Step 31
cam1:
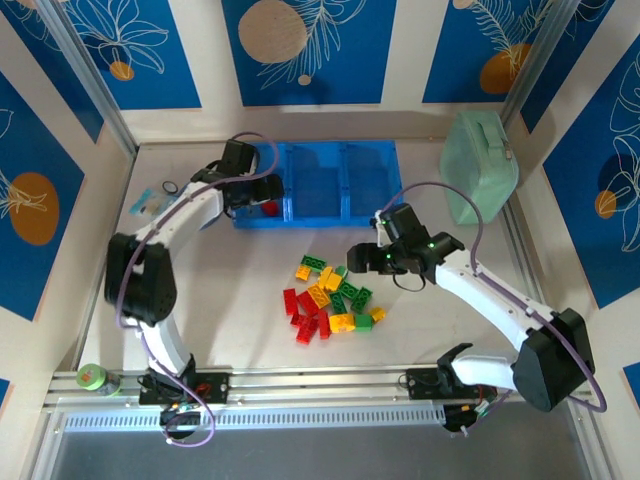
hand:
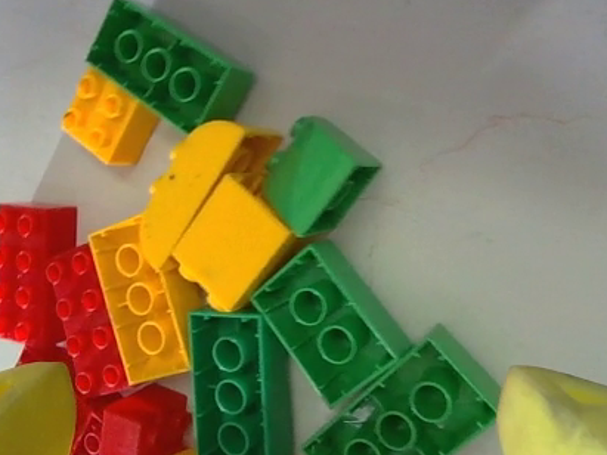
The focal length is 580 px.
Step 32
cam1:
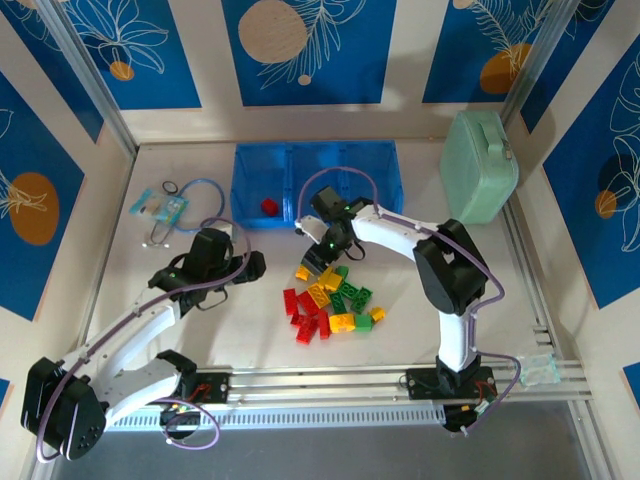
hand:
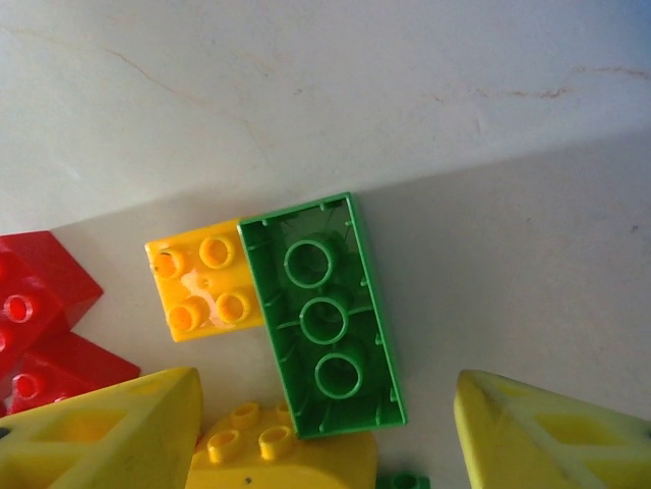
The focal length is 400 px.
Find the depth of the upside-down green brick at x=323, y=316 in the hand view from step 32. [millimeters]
112mm

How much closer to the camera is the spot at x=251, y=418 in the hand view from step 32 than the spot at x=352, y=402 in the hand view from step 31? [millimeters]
72mm

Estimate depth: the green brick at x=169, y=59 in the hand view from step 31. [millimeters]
218mm

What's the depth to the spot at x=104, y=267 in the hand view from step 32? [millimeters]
143mm

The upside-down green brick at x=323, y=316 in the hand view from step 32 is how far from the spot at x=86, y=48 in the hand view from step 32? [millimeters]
119mm

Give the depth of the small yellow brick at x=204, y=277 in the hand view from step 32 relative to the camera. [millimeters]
115mm

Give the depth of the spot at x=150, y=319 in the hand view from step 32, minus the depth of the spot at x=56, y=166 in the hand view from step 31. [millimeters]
-131mm

